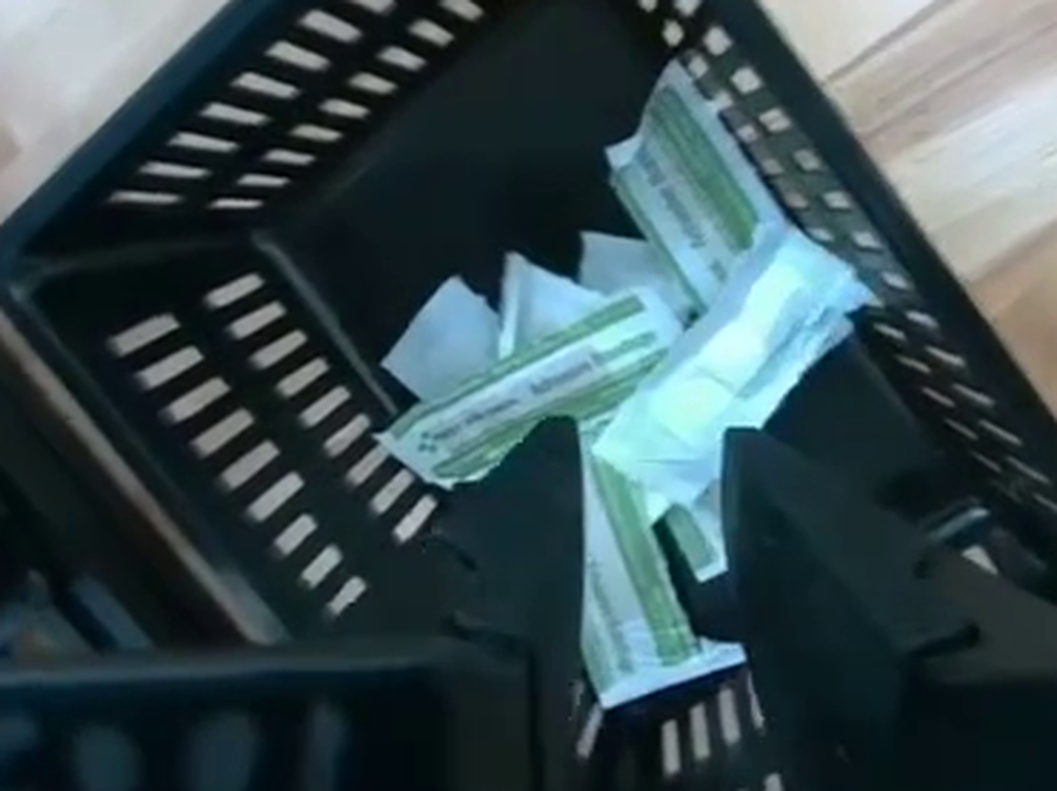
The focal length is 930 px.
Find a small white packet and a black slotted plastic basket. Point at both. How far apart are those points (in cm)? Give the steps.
Small white packet: at (444, 352), depth: about 18.1 cm
Black slotted plastic basket: at (361, 138), depth: about 17.4 cm
Offset across the image: about 4.3 cm
Depth offset = 18.1 - 17.4 = 0.7 cm
Straight-line distance = sqrt(offset across the image^2 + depth offset^2) = sqrt(4.3^2 + 0.7^2) = 4.4 cm
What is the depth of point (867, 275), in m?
0.140
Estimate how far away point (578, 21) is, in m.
0.166
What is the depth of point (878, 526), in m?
0.079
